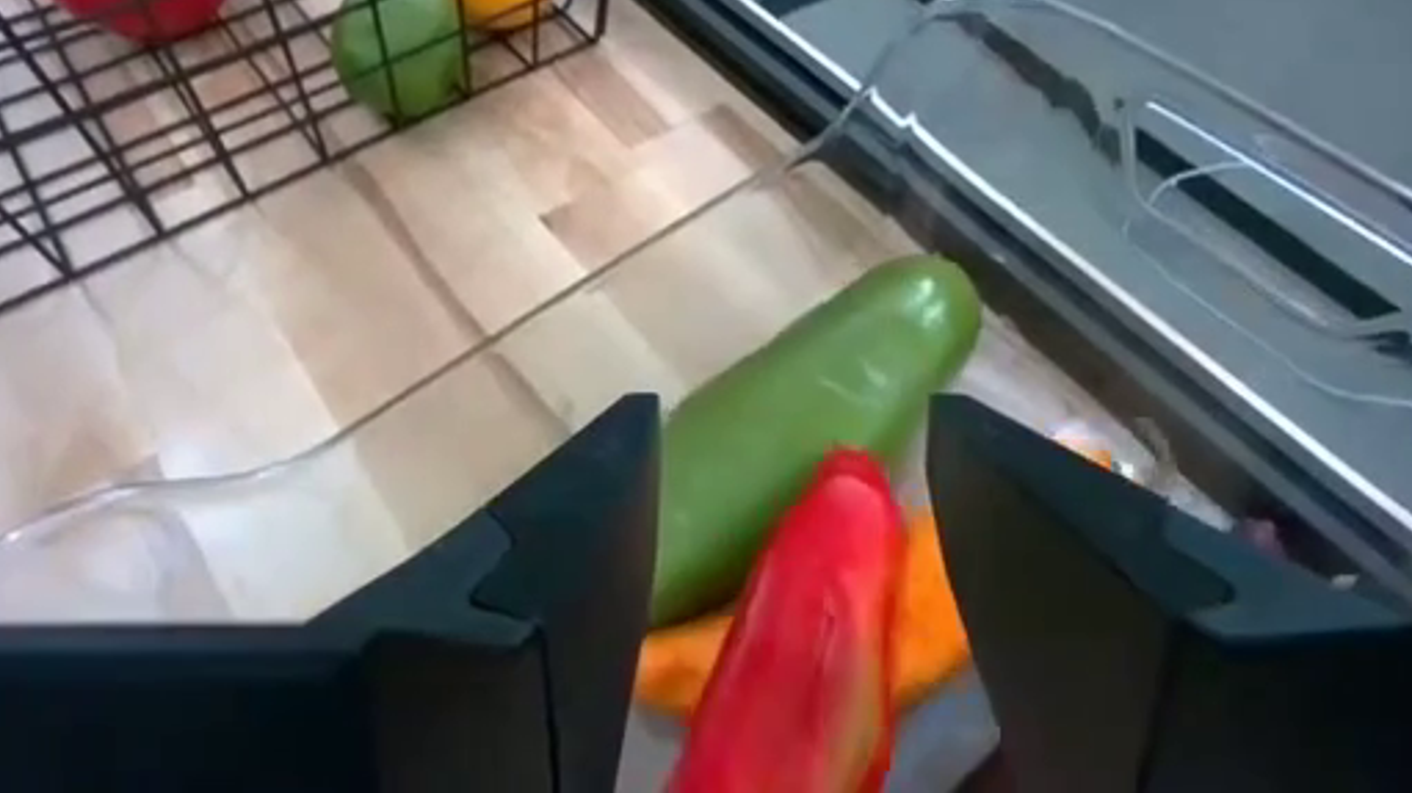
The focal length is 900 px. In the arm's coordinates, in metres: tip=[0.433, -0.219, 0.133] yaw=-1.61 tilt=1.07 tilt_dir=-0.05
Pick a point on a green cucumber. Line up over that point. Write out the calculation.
Green cucumber: pixel (802, 421)
Spot straight below the gripper: (778, 665)
Error right in the image: about 0.009 m
Error up in the image: about 0.056 m
Image right, in the arm's axes = (cos(yaw), sin(yaw)) = (cos(-1.61), sin(-1.61)) = (-0.039, -0.999)
Image up, in the arm's axes = (-sin(yaw), cos(yaw)) = (0.999, -0.039)
Move = error right * image right + error up * image up = 0.009 * (-0.039, -0.999) + 0.056 * (0.999, -0.039) = (0.056, -0.011) m
New position = tip + move = (0.433, -0.219) + (0.056, -0.011) = (0.489, -0.230) m
Length of the move = sqrt(0.056^2 + (-0.011)^2) = 0.057 m
Already lined up (within 0.02 m)? 0.057 >= 0.02, so no
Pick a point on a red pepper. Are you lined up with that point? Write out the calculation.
Red pepper: pixel (802, 625)
Spot straight below the gripper: (778, 665)
Error right in the image: about 0.006 m
Error up in the image: about 0.007 m
Image right, in the arm's axes = (cos(yaw), sin(yaw)) = (cos(-1.61), sin(-1.61)) = (-0.039, -0.999)
Image up, in the arm's axes = (-sin(yaw), cos(yaw)) = (0.999, -0.039)
Move = error right * image right + error up * image up = 0.006 * (-0.039, -0.999) + 0.007 * (0.999, -0.039) = (0.007, -0.006) m
New position = tip + move = (0.433, -0.219) + (0.007, -0.006) = (0.440, -0.225) m
Length of the move = sqrt(0.007^2 + (-0.006)^2) = 0.009 m
Lined up (within 0.02 m)? 0.009 < 0.02, so yes
